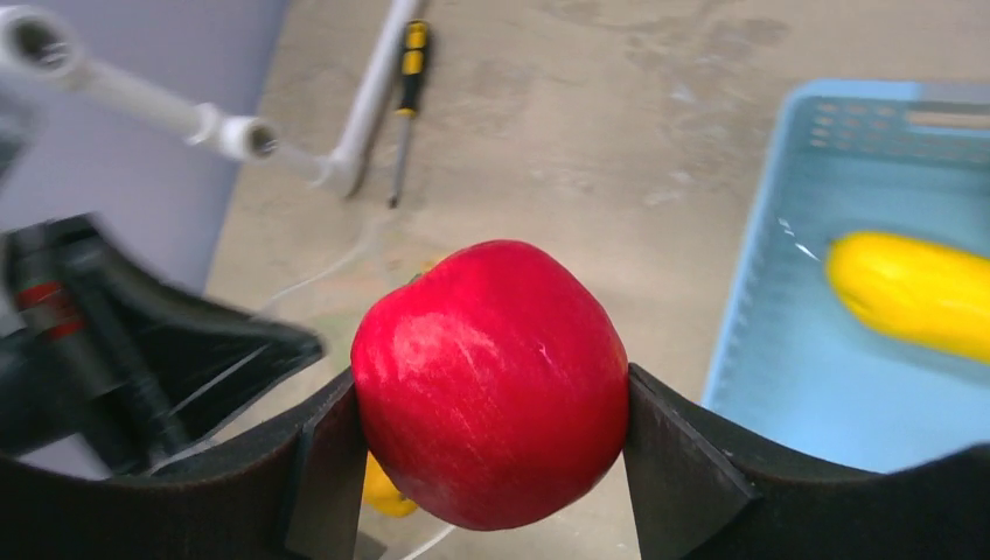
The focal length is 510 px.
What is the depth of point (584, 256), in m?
0.437
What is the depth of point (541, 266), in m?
0.127
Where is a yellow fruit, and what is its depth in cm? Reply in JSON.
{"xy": [908, 282], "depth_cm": 29.1}
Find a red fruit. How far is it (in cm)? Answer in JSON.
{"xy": [489, 361], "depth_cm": 10.8}
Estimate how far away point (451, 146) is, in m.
0.515
